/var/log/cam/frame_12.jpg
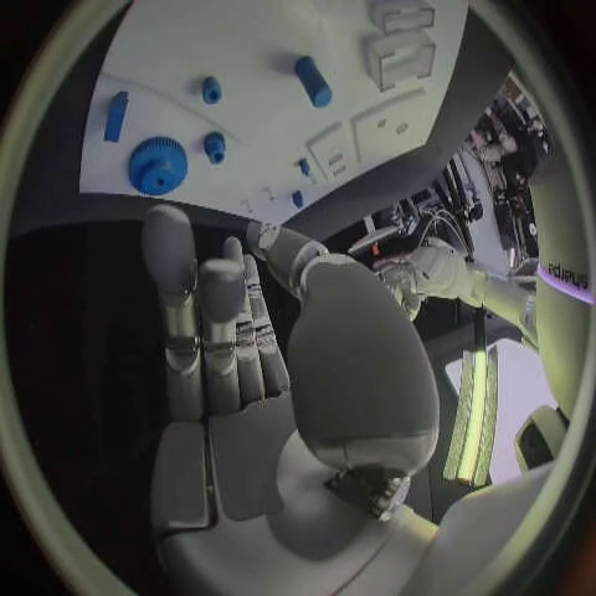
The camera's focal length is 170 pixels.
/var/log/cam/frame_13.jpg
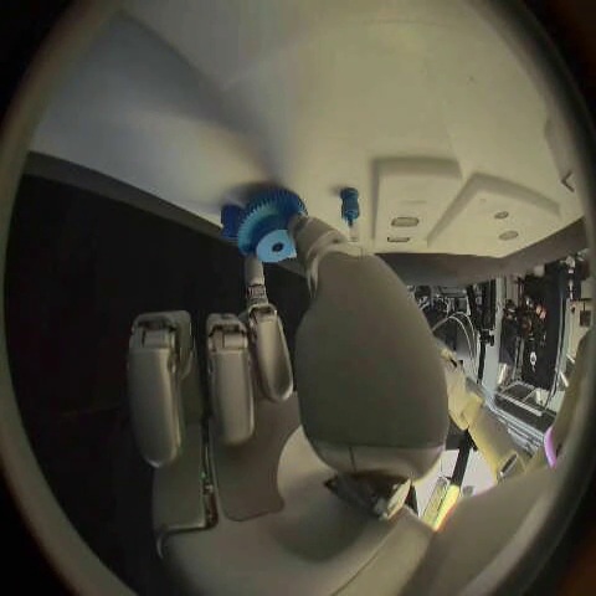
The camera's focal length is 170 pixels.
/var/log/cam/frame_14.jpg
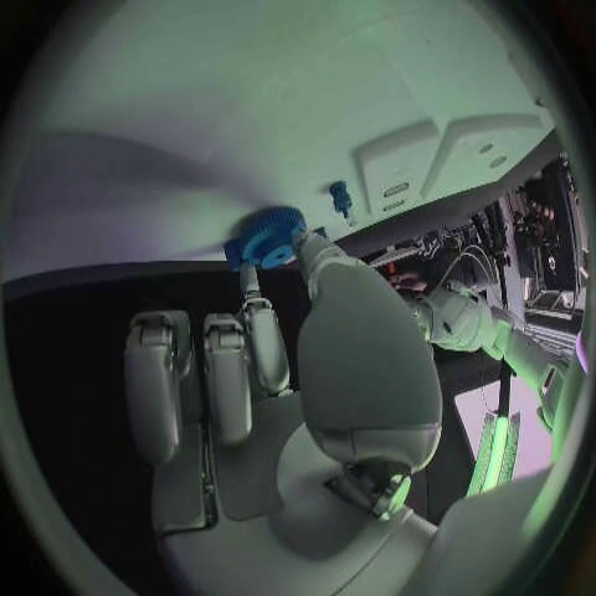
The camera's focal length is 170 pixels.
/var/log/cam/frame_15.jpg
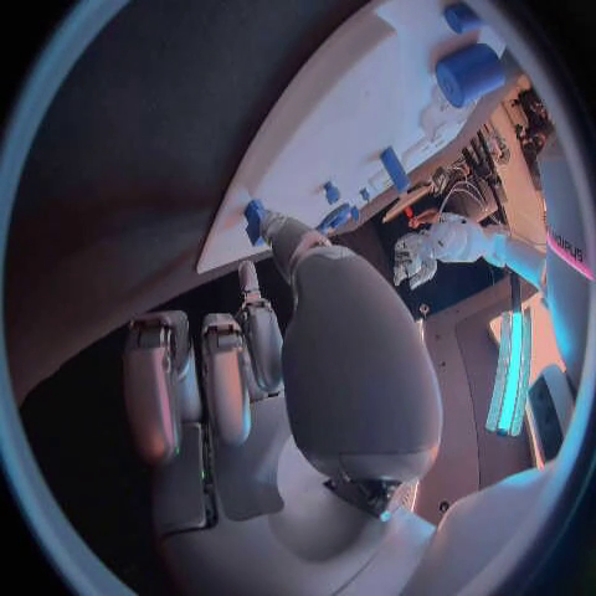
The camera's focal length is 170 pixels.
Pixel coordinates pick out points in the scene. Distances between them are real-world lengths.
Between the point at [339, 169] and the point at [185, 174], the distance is 118 millimetres.
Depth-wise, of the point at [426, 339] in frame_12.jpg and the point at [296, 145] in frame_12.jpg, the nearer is the point at [296, 145] in frame_12.jpg.
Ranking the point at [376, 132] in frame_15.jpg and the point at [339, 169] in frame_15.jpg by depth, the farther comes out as the point at [339, 169] in frame_15.jpg.
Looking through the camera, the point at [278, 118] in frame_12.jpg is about 135 millimetres away.
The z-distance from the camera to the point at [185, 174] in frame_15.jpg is 72 millimetres.
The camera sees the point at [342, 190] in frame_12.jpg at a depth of 355 millimetres.
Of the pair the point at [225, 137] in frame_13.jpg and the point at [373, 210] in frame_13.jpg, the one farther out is the point at [373, 210] in frame_13.jpg.
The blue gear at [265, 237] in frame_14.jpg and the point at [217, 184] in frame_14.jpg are 58 millimetres apart.
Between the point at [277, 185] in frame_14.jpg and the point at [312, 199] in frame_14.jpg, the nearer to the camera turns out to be the point at [277, 185] in frame_14.jpg.
